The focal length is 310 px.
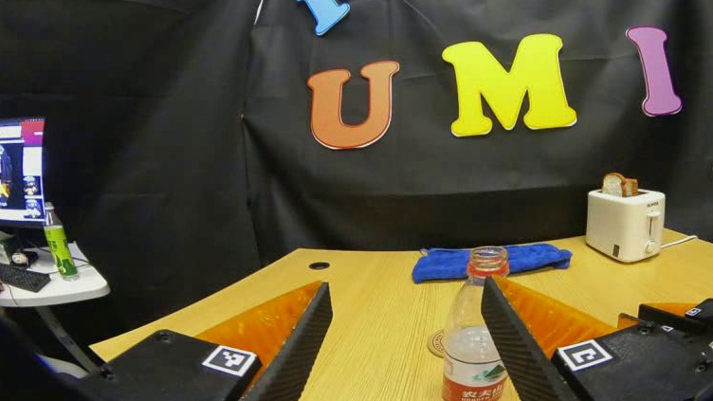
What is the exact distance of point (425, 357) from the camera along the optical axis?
34.0cm

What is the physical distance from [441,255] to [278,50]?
933 millimetres

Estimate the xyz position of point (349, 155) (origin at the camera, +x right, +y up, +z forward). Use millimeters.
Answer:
(-21, 141, 846)

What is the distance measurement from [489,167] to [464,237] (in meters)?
0.221

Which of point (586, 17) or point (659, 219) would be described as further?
point (586, 17)

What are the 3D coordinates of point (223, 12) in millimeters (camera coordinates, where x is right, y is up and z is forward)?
(-554, 765, 867)

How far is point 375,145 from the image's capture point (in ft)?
2.666

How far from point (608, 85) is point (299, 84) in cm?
94.8

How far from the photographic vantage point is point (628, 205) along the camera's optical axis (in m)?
0.408

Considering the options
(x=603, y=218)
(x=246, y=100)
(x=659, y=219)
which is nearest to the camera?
(x=659, y=219)

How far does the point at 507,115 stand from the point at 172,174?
3.168ft

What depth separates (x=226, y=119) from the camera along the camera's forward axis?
924 mm

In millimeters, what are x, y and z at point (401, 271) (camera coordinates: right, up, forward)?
(95, -182, 658)

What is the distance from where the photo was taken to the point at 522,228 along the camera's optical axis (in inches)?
27.77

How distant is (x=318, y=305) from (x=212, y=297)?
503mm

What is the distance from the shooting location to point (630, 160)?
0.566 m

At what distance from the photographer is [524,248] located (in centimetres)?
58.9

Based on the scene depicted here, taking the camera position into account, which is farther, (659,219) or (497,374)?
(659,219)

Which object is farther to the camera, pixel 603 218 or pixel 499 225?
pixel 499 225

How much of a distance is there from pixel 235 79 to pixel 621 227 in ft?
3.998

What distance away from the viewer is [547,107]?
0.631m

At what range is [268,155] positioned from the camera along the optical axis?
0.956 meters

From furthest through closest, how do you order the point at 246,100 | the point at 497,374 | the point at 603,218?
1. the point at 246,100
2. the point at 603,218
3. the point at 497,374
